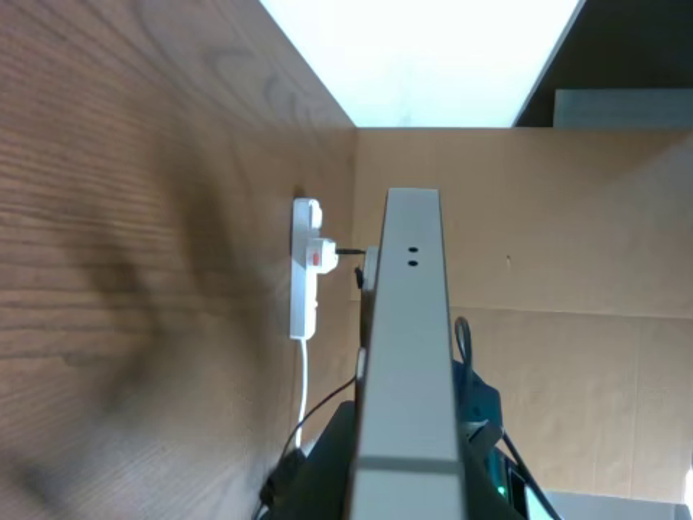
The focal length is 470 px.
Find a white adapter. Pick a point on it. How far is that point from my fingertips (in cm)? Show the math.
Where the fingertips would meet: at (390, 426), depth ≈ 9.5 cm
White adapter: at (315, 259), depth ≈ 66.1 cm
Forward = object depth − fingertip depth = 66.1 − 9.5 = 56.6 cm
Right of the fingertips ≈ -11.1 cm
Down from the fingertips ≈ -3.5 cm
Straight-line distance = √(forward² + right² + down²) = √(56.6² + (-11.1)² + (-3.5)²) = 57.8 cm
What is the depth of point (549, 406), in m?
1.040
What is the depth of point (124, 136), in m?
0.317
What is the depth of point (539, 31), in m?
0.600
